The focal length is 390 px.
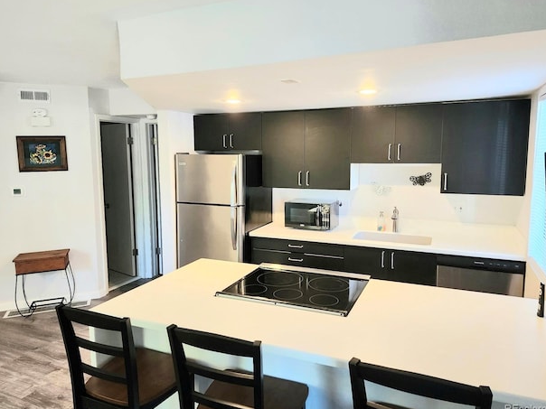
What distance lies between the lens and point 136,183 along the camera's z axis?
510 centimetres

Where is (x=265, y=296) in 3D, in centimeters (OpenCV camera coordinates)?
(-4, 49, 208)

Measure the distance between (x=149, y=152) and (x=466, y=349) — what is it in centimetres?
443

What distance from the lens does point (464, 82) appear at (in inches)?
100

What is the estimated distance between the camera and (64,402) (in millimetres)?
2673

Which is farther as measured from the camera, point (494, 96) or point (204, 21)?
point (494, 96)

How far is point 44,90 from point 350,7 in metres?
3.62

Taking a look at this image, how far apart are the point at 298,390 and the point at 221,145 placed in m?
3.08

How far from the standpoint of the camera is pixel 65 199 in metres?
4.31

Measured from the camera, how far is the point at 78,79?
385 centimetres

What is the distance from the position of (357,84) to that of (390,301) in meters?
1.45

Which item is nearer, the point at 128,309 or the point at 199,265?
the point at 128,309

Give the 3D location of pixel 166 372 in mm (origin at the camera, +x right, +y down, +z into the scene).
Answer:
(-502, 794, 1841)

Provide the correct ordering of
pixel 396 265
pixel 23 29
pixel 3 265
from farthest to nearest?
pixel 3 265, pixel 396 265, pixel 23 29

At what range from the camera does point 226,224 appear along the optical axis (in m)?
3.97

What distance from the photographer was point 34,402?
2676 millimetres

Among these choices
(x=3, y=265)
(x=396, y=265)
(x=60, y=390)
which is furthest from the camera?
(x=3, y=265)

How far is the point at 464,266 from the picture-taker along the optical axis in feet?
10.3

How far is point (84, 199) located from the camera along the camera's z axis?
4.40 m

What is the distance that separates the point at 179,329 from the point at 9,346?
2920mm

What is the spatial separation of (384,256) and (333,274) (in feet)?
3.84

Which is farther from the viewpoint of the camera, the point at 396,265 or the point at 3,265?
the point at 3,265

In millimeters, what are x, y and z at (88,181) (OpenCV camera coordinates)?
(-2094, -256, 4389)
